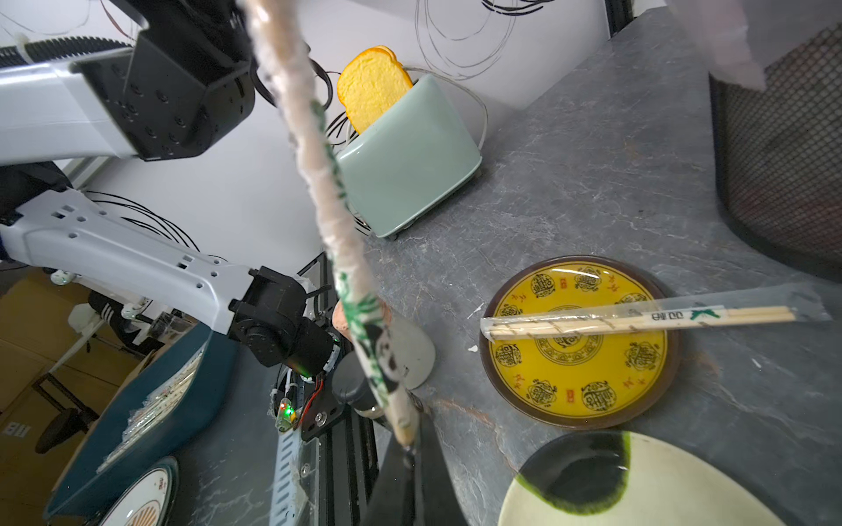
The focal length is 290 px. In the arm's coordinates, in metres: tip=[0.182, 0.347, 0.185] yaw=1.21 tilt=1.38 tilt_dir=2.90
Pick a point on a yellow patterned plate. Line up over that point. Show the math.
Yellow patterned plate: pixel (583, 382)
Where the gripper would land: below the picture
Offset right in the picture ~ 0.050 m
Offset up in the picture ~ 0.082 m
Picture right, in the arm's axes = (cos(yaw), sin(yaw)) = (cos(1.21), sin(1.21)) = (0.353, 0.936)
Picture up, in the arm's axes = (-sin(yaw), cos(yaw)) = (-0.936, 0.353)
Move = offset right * picture right + offset up * picture up = 0.050 * (0.353, 0.936) + 0.082 * (-0.936, 0.353) = (-0.059, 0.076) m
Goal = tip + move = (0.182, 0.347) + (-0.059, 0.076) = (0.123, 0.423) m
Distance to move = sqrt((-0.059)**2 + 0.076**2) = 0.096 m
Already lined up (within 0.02 m)? 0.096 >= 0.02, so no
